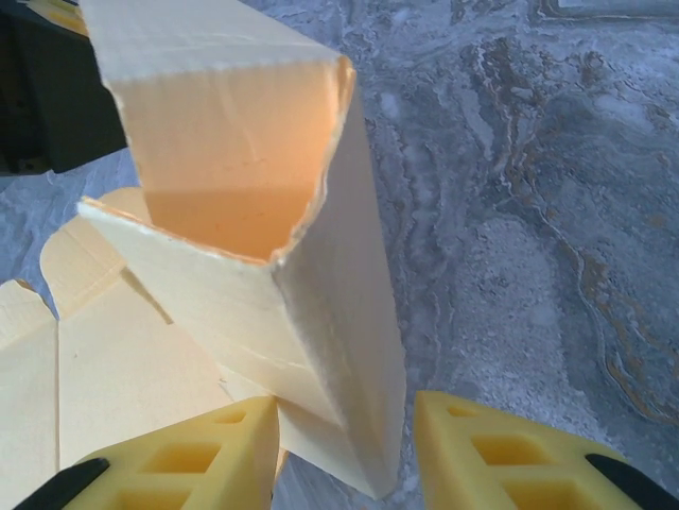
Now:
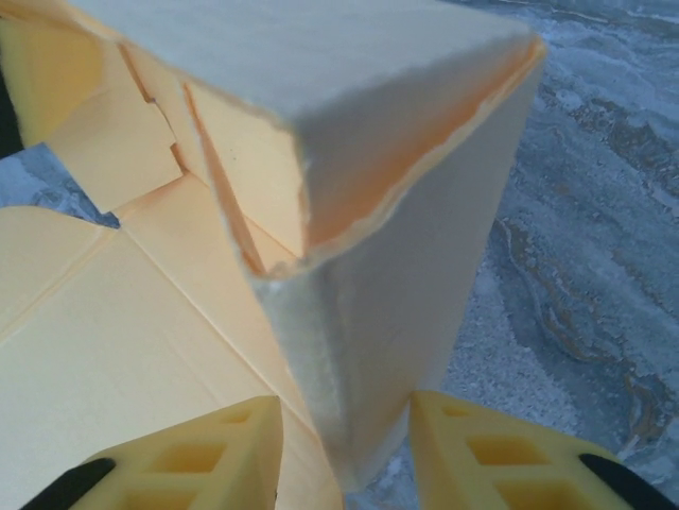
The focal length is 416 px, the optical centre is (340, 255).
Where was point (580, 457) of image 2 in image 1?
on the gripper
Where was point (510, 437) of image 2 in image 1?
on the gripper
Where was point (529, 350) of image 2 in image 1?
[583, 394]
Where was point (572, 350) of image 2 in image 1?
[637, 404]
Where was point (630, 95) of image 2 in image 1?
out of view
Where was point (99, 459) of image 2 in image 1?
on the gripper
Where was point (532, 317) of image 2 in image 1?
[592, 358]
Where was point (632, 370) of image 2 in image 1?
out of view
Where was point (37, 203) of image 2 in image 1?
hidden
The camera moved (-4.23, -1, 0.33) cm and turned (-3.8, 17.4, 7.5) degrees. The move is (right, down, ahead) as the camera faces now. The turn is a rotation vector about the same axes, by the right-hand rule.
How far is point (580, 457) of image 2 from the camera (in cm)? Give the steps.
In image 1: it moves with the camera, so can't triangulate
Estimated depth: about 6.3 cm
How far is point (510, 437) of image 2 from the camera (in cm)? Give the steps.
In image 1: it moves with the camera, so can't triangulate
Estimated depth: about 7.1 cm
